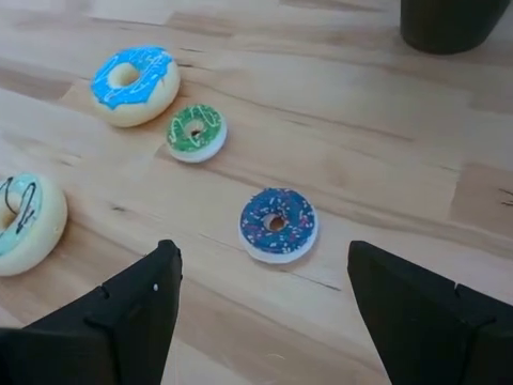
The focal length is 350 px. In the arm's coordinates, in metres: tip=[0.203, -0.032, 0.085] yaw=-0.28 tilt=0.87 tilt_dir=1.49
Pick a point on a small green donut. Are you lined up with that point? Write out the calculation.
Small green donut: pixel (197, 132)
Spot straight below the gripper: (293, 310)
Gap right in the picture ≈ -0.061 m
Gap up in the picture ≈ 0.133 m
Picture right, in the arm's axes = (cos(yaw), sin(yaw)) = (cos(-0.28), sin(-0.28)) = (0.961, -0.276)
Picture up, in the arm's axes = (-sin(yaw), cos(yaw)) = (0.276, 0.961)
Move = gap right × picture right + gap up × picture up = -0.061 × (0.961, -0.276) + 0.133 × (0.276, 0.961) = (-0.022, 0.145) m
Goal = tip + move = (0.203, -0.032) + (-0.022, 0.145) = (0.181, 0.113) m
Length of the move = √((-0.022)² + 0.145²) = 0.147 m
Lined up (within 0.02 m)? 0.147 ≥ 0.02, so no
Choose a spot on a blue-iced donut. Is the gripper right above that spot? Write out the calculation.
Blue-iced donut: pixel (136, 83)
Spot straight below the gripper: (293, 310)
Gap right in the picture ≈ -0.116 m
Gap up in the picture ≈ 0.188 m
Picture right, in the arm's axes = (cos(yaw), sin(yaw)) = (cos(-0.28), sin(-0.28)) = (0.961, -0.276)
Picture up, in the arm's axes = (-sin(yaw), cos(yaw)) = (0.276, 0.961)
Move = gap right × picture right + gap up × picture up = -0.116 × (0.961, -0.276) + 0.188 × (0.276, 0.961) = (-0.060, 0.213) m
Goal = tip + move = (0.203, -0.032) + (-0.060, 0.213) = (0.143, 0.181) m
Length of the move = √((-0.060)² + 0.213²) = 0.221 m
Lined up (within 0.02 m)? 0.221 ≥ 0.02, so no
